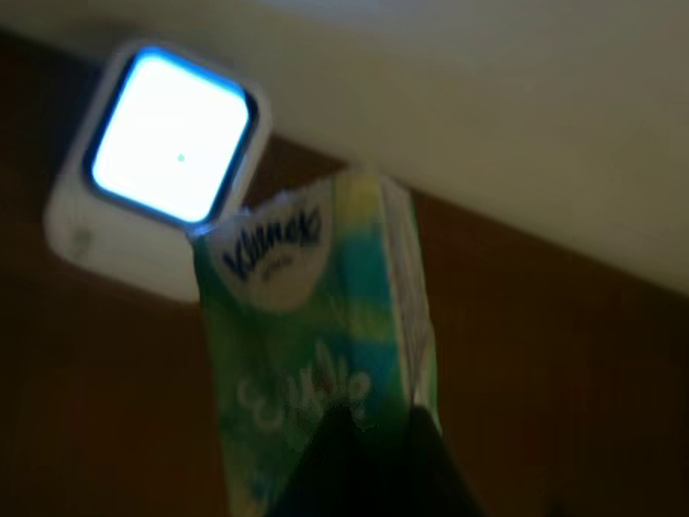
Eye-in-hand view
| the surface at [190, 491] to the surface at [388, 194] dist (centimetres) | 27.2 |
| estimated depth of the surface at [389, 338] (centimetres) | 8.0 |
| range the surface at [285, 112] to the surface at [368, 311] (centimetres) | 29.7 |
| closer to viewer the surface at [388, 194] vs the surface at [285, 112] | surface at [388, 194] |
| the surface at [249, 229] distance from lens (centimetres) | 9.7 |
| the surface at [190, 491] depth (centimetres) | 29.3 |
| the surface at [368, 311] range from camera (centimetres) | 8.1 |
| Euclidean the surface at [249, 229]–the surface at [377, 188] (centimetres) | 2.9 |
